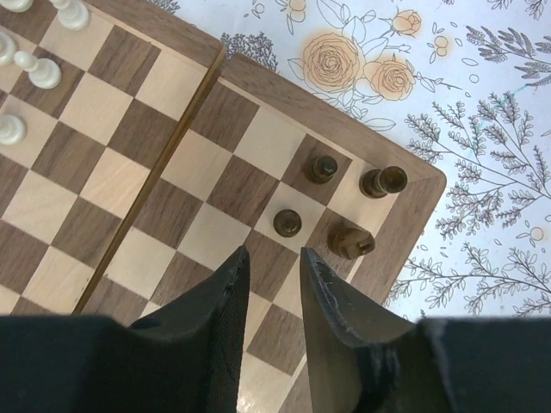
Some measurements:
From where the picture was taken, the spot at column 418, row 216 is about 8 inches away.
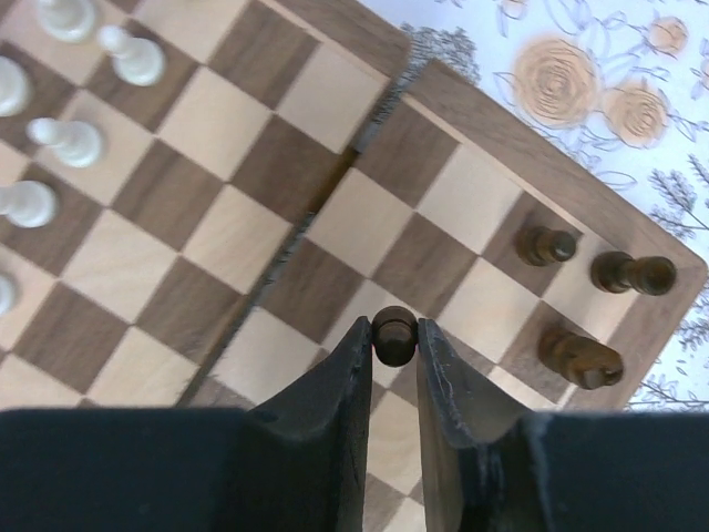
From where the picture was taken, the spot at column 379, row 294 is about 7 inches away.
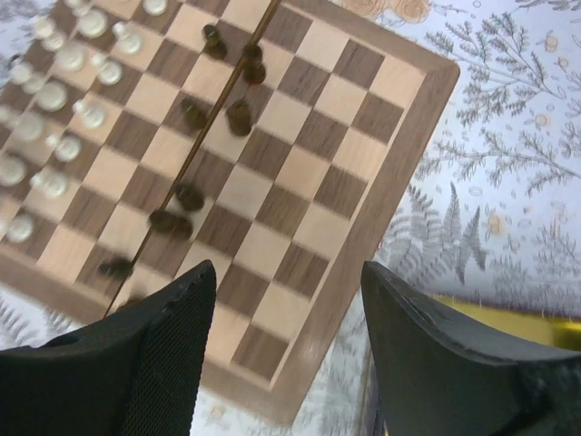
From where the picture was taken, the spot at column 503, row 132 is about 12 inches away.
